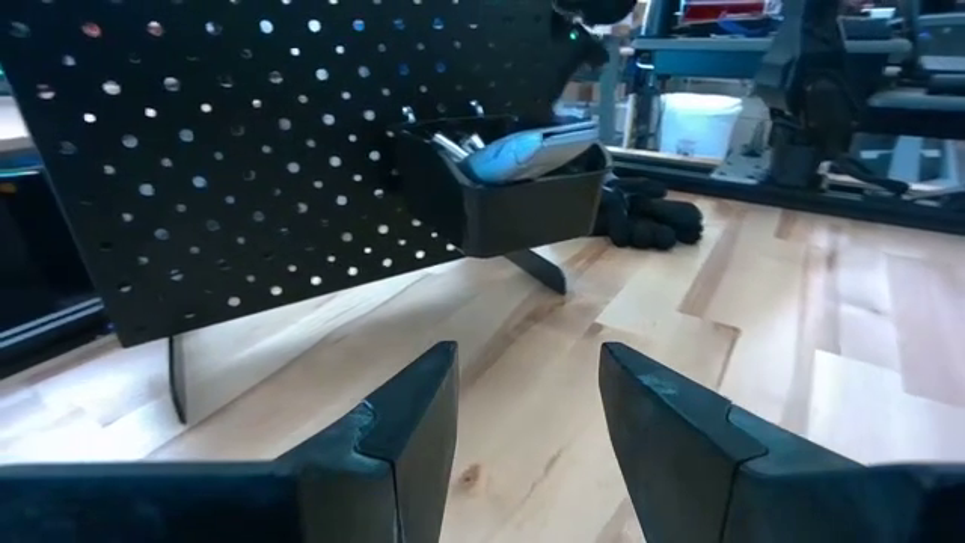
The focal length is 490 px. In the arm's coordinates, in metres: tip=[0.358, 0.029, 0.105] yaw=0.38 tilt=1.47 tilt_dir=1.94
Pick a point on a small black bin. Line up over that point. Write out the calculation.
Small black bin: pixel (501, 219)
Where the gripper would land: below the picture
Offset right in the picture ≈ -0.003 m
Offset up in the picture ≈ 0.138 m
Picture right, in the arm's axes = (cos(yaw), sin(yaw)) = (cos(0.38), sin(0.38)) = (0.929, 0.371)
Picture up, in the arm's axes = (-sin(yaw), cos(yaw)) = (-0.371, 0.929)
Move = offset right * picture right + offset up * picture up = -0.003 * (0.929, 0.371) + 0.138 * (-0.371, 0.929) = (-0.054, 0.127) m
New position = tip + move = (0.358, 0.029) + (-0.054, 0.127) = (0.304, 0.156) m
Length of the move = sqrt((-0.054)^2 + 0.127^2) = 0.138 m
Already lined up (within 0.02 m)? 0.138 >= 0.02, so no
